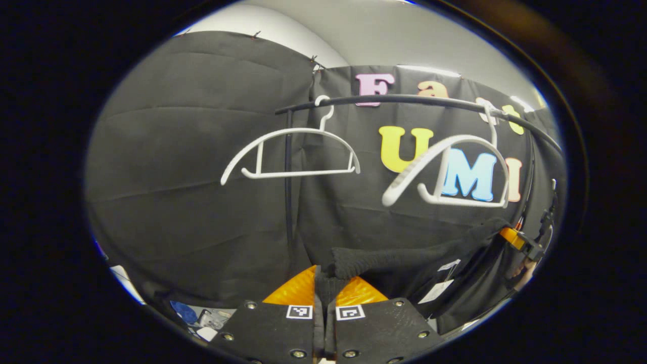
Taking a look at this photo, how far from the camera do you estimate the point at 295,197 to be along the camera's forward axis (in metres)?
1.13

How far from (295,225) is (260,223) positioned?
32.9 centimetres

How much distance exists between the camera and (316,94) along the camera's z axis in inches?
45.42

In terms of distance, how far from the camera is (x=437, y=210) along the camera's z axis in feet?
2.53

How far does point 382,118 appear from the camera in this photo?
37.91 inches

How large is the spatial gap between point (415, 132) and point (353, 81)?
671 millimetres

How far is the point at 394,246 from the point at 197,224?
1126 millimetres

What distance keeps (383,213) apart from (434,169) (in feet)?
1.49

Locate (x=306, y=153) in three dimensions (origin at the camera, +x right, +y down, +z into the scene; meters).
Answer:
(-0.126, -0.252, 1.177)

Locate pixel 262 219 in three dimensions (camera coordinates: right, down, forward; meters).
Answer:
(-0.360, 0.238, 0.884)

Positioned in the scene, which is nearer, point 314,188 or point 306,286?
point 306,286

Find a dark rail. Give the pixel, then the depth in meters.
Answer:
[419,101], 0.207 meters

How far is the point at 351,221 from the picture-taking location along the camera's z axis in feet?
3.41

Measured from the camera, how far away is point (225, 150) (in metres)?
0.65

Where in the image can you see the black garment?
[404,258]

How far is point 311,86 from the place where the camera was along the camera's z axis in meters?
1.16

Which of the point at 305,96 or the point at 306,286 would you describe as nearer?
the point at 306,286

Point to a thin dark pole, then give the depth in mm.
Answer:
(288, 192), 454 mm

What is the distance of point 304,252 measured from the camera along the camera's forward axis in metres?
1.20

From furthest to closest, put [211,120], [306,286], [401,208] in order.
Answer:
[401,208], [211,120], [306,286]
